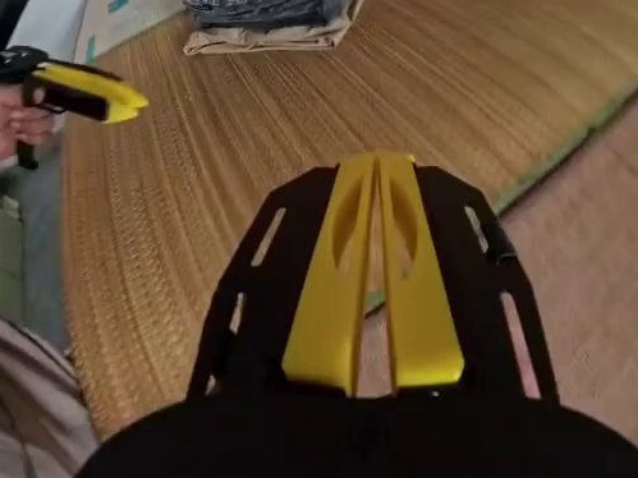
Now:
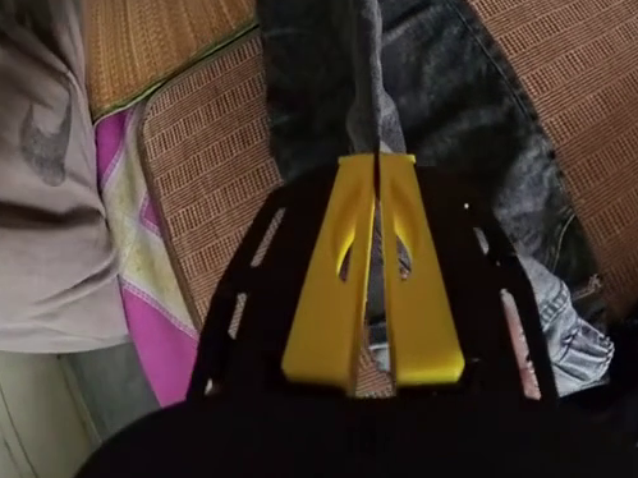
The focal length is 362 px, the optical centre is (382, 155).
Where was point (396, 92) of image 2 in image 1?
hidden
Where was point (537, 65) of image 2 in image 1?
[637, 348]
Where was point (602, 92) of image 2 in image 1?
out of view
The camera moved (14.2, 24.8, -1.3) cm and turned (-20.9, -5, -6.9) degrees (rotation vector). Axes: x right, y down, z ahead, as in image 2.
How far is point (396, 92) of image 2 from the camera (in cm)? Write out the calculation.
Same point in image 1: hidden, so can't triangulate
Depth ≈ 40.5 cm
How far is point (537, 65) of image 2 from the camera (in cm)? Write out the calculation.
Same point in image 1: (637, 348)
Lens distortion: too large to triangulate
Depth ≈ 39.8 cm
